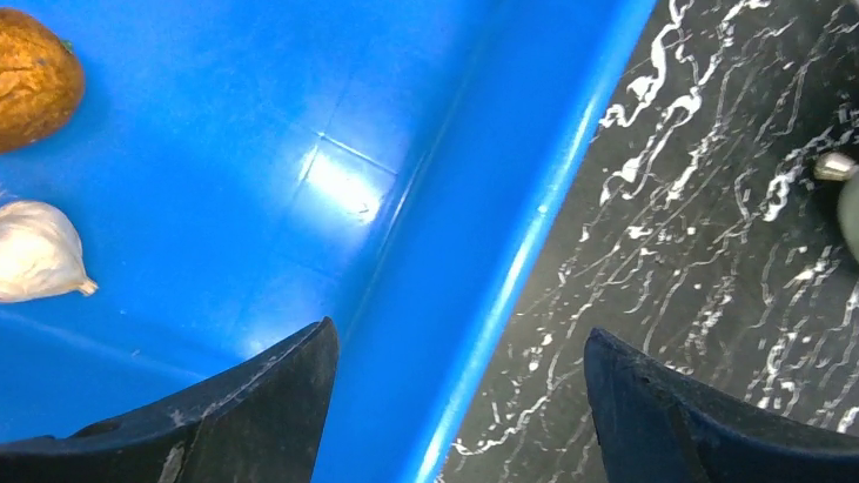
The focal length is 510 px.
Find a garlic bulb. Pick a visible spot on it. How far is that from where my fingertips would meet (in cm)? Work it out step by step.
Where the fingertips would meet: at (457, 337), depth ≈ 14.9 cm
Garlic bulb: at (28, 250), depth ≈ 22.4 cm
Forward = object depth − fingertip depth = 22.4 − 14.9 = 7.5 cm
Right of the fingertips ≈ -19.3 cm
Down from the fingertips ≈ -2.9 cm
Straight-line distance = √(forward² + right² + down²) = √(7.5² + (-19.3)² + (-2.9)²) = 20.9 cm
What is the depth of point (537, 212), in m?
0.22
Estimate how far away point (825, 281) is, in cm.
48.0
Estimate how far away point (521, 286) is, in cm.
22.6
